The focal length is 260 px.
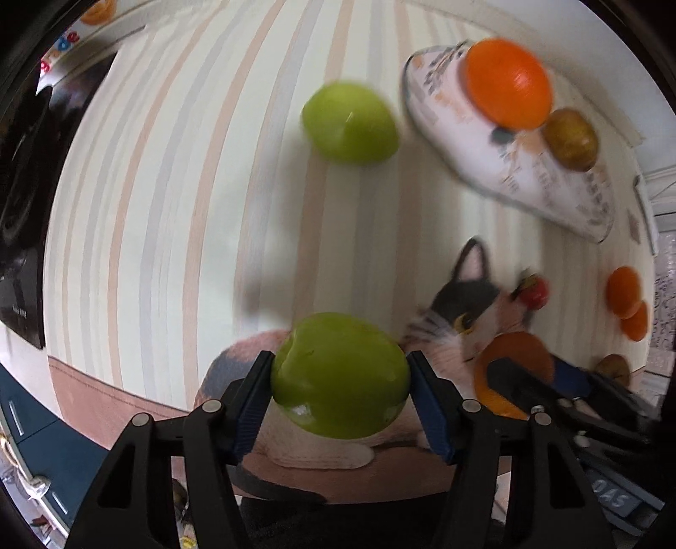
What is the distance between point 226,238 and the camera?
150 millimetres

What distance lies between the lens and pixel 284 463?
15.3 centimetres

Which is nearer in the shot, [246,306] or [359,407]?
[359,407]

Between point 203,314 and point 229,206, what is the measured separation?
0.234 feet

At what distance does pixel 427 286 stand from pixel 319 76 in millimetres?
183

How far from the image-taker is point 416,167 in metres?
0.162

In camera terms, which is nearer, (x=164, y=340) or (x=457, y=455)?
(x=457, y=455)

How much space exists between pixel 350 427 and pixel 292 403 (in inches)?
0.95

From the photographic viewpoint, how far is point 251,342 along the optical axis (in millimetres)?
148

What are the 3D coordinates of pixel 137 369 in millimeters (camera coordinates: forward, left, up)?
(142, 151, -62)

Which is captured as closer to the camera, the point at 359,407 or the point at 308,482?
the point at 359,407

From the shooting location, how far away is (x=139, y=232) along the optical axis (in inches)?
5.65

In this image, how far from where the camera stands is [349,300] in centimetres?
15.7

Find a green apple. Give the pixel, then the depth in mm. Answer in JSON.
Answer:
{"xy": [338, 389], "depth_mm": 86}

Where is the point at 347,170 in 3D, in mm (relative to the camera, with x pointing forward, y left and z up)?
(158, -5, 76)

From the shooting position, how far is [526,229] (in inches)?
6.75

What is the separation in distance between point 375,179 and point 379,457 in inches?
7.59

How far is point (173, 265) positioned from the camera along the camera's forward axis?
0.147 m
